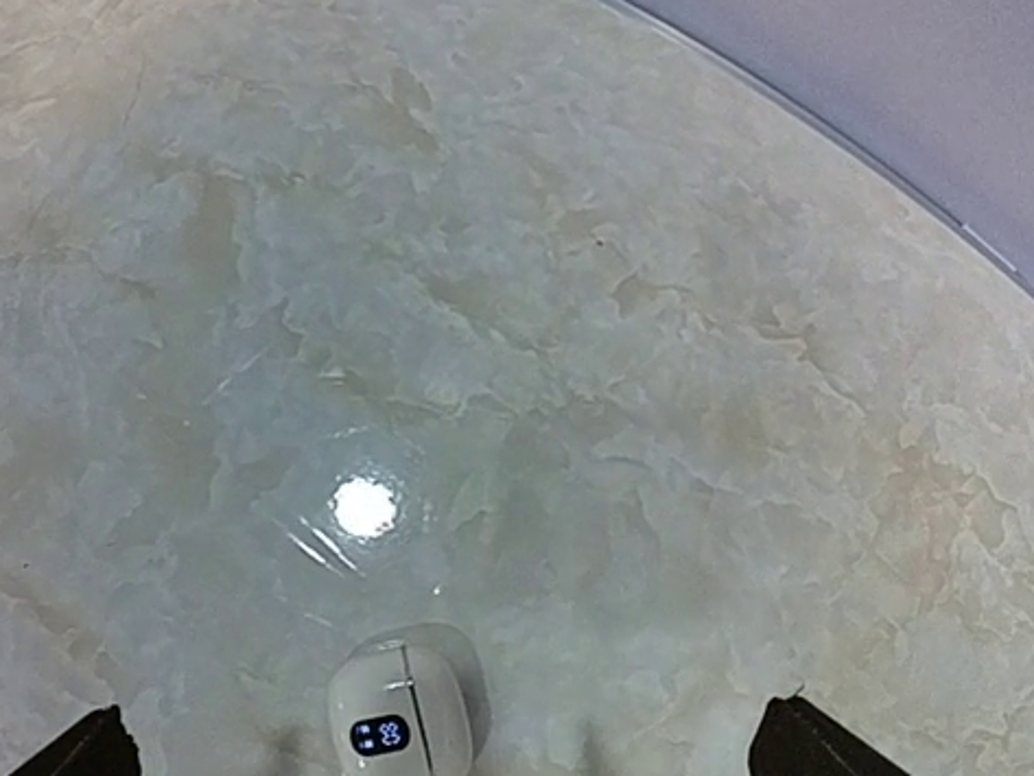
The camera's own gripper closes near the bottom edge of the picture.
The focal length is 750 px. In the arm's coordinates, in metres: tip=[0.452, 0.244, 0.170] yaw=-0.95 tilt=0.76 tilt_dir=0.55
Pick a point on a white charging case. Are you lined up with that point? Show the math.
White charging case: at (398, 715)
Spot straight below the gripper: (418, 680)
Error right in the picture ≈ -0.007 m
Error up in the picture ≈ -0.011 m
Picture right, in the arm's axes = (cos(yaw), sin(yaw)) = (cos(-0.95), sin(-0.95)) = (0.582, -0.813)
Picture up, in the arm's axes = (-sin(yaw), cos(yaw)) = (0.813, 0.582)
Move = error right * picture right + error up * picture up = -0.007 * (0.582, -0.813) + (-0.011) * (0.813, 0.582) = (-0.013, -0.001) m
Goal = tip + move = (0.452, 0.244) + (-0.013, -0.001) = (0.439, 0.243) m
Length of the move = sqrt((-0.013)^2 + (-0.001)^2) = 0.013 m
Lined up (within 0.02 m)? 0.013 < 0.02, so yes
